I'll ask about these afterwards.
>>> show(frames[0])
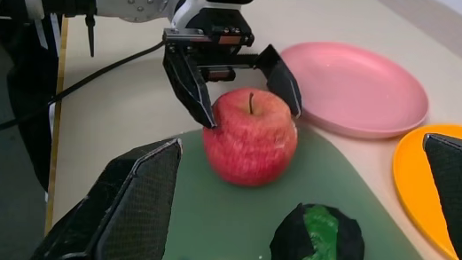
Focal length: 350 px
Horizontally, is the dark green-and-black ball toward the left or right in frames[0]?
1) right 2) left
1)
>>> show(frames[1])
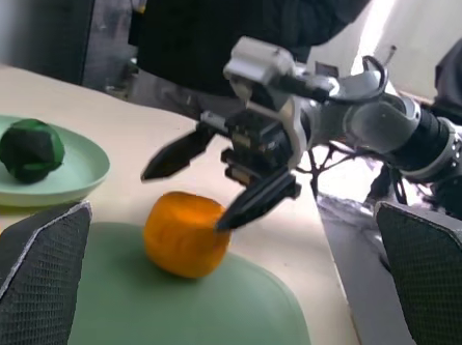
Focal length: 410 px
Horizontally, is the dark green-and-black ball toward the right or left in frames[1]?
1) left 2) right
1)
